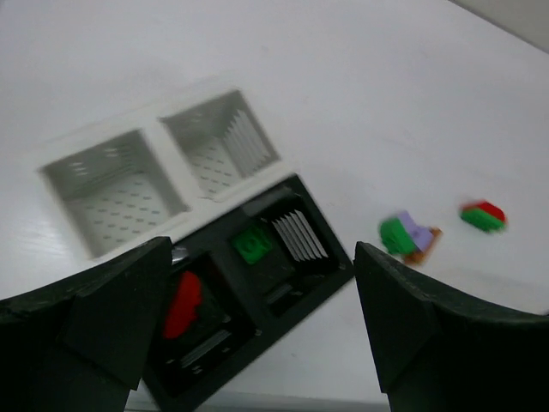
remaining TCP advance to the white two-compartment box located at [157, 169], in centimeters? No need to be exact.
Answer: Approximately 12 cm
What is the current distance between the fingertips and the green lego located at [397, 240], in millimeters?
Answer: Approximately 339 mm
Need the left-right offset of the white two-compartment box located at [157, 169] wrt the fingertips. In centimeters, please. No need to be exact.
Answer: Left by 9 cm
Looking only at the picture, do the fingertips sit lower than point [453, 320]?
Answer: No
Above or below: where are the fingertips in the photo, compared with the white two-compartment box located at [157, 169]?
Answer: Below
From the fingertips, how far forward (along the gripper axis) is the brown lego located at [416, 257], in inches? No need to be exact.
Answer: Approximately 6 in
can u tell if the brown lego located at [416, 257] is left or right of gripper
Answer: Right
